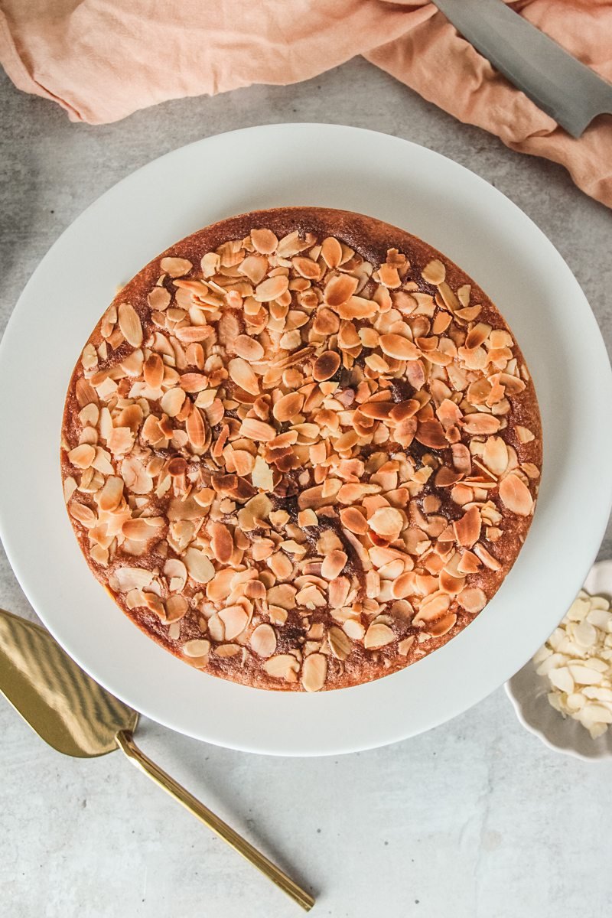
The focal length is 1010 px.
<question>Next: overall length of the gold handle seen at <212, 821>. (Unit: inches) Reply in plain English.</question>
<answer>A ruler laid along the gold handle seen at <212, 821> would read about 5.3 inches.</answer>
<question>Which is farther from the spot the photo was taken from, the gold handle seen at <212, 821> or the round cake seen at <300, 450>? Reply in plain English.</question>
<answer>Of the gold handle seen at <212, 821> and the round cake seen at <300, 450>, the one with the larger depth is the gold handle.</answer>
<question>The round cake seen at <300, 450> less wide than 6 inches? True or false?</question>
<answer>False</answer>
